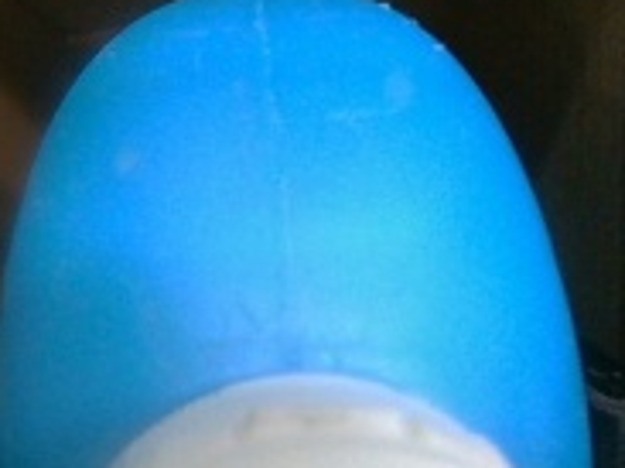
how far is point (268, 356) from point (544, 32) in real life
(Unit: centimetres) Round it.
7 cm
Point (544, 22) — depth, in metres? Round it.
0.11 m
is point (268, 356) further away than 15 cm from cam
no
